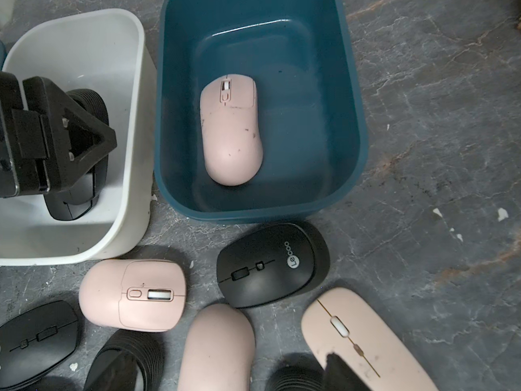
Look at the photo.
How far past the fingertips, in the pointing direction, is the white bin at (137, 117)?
18.8 cm.
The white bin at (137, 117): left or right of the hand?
From what I can see, left.
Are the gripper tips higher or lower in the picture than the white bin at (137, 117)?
The gripper tips are lower in the picture.
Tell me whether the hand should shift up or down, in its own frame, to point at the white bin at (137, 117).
The gripper should go up.
